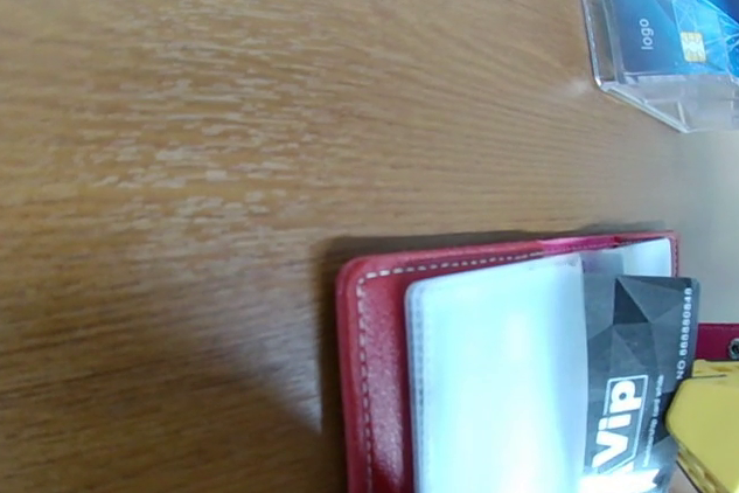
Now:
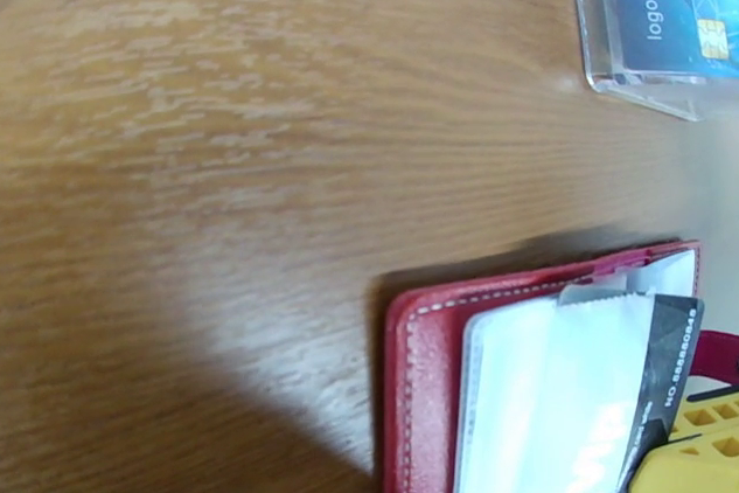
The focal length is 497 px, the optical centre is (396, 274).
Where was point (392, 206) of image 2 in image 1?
[464, 141]
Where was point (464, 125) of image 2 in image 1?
[510, 95]
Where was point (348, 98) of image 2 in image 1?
[435, 60]
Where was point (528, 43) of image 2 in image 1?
[551, 46]
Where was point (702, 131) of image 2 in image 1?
[692, 141]
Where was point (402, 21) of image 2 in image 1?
[468, 16]
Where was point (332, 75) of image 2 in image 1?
[425, 43]
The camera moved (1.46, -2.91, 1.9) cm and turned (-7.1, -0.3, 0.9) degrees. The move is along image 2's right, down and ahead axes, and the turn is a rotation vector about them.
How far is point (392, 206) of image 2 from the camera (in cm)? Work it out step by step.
In image 1: (464, 141)
Lens distortion: small
Without the rotation = (464, 141) rotated by (7.1, 0.3, -0.9) degrees = (467, 71)
Disparity in y = 71 - 206 = -135 px
Pixels from centre = 71 - 274 = -203 px
Depth = (focal length * move down - pixels from centre * move ahead) / disparity = (497 * (-2.91) - (-203) * 1.9) / (-135) = (-1446.27 - (-385.7)) / (-135) = -1060.57 / (-135) = 7.9 cm
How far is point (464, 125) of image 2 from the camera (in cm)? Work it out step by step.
In image 1: (510, 95)
Lens distortion: too large to triangulate
Estimated depth ~ 8.2 cm
